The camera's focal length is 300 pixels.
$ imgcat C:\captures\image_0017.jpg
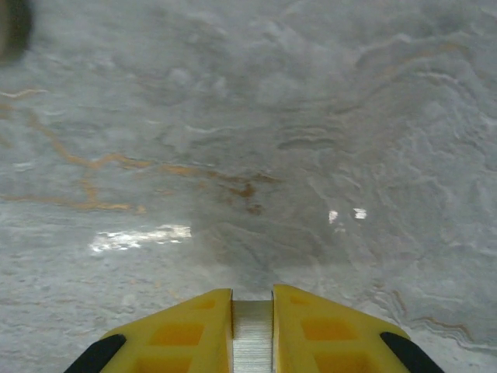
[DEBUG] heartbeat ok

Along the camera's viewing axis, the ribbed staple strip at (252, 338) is 9.4 centimetres out.
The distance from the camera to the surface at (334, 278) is 10.9 centimetres.
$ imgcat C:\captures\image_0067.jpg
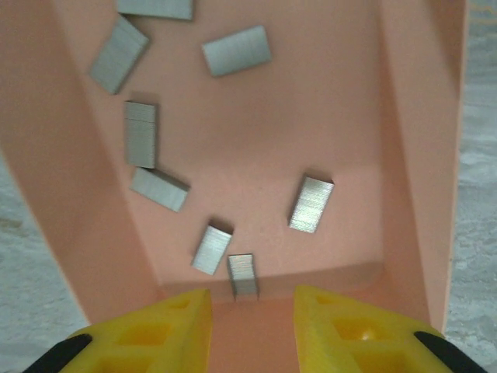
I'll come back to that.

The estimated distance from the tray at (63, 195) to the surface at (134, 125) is 3.8 centimetres.
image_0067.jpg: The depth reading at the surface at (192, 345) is 6.8 centimetres.
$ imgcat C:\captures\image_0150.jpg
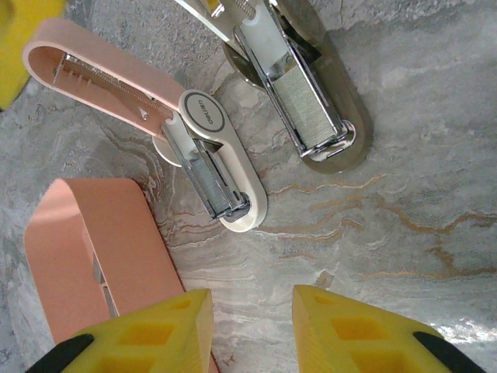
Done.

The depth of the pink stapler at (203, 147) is 13.3 centimetres.
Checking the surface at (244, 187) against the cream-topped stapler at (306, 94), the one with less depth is the cream-topped stapler at (306, 94).
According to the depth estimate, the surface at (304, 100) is 10.0 centimetres from the camera.
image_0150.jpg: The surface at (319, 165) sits 11.0 centimetres from the camera.
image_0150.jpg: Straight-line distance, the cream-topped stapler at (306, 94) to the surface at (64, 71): 9.1 centimetres.
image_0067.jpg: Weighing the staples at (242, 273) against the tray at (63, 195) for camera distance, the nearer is the tray.
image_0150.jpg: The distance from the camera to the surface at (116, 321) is 7.1 centimetres.
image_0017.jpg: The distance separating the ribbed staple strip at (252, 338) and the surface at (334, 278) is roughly 3.6 centimetres.
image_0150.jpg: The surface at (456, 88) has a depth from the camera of 8.8 centimetres.
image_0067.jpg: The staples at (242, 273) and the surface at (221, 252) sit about 1.9 centimetres from each other.
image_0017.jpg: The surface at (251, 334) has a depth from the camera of 9.4 centimetres.
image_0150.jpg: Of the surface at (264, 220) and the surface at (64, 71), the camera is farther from the surface at (264, 220).
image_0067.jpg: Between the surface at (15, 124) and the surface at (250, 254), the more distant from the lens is the surface at (250, 254).
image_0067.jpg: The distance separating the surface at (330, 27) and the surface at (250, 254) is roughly 10.3 centimetres.
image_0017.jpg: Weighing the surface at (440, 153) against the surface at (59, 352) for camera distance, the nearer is the surface at (440, 153).
